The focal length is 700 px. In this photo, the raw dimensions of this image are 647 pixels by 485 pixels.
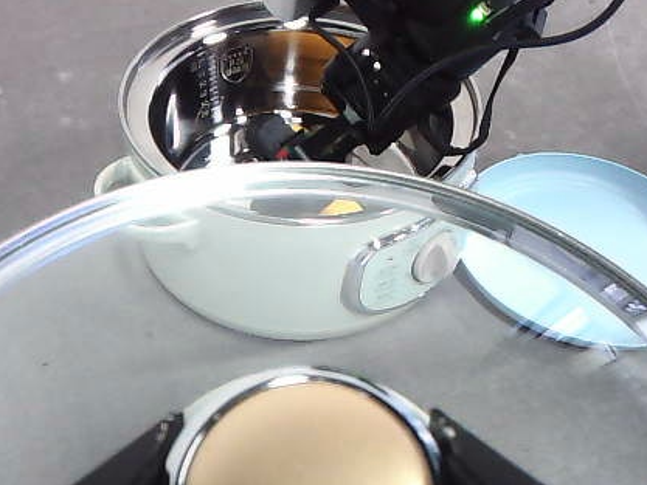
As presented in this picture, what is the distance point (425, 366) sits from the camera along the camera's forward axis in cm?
48.7

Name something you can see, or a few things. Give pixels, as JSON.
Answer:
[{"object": "glass lid", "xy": [30, 383]}]

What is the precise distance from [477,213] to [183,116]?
1.213 ft

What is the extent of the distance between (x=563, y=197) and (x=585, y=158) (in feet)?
0.128

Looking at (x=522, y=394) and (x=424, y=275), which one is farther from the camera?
(x=522, y=394)

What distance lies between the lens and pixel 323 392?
10.6 centimetres

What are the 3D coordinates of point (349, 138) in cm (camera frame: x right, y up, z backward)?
(1.6, 6.4, -44.4)

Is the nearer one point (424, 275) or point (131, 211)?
point (131, 211)

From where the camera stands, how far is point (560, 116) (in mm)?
690

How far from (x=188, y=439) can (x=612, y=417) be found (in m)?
0.431

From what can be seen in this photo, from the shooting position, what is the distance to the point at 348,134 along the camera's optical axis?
44.3 centimetres

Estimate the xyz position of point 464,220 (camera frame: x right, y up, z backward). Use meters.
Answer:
(0.038, 0.006, -0.193)

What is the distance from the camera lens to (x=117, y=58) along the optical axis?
72.6cm

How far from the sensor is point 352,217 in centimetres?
39.5

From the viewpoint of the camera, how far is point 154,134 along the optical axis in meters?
0.468

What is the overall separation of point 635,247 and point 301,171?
45.1cm

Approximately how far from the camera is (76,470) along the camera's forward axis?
16.71 inches

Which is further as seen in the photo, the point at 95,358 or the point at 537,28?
the point at 95,358
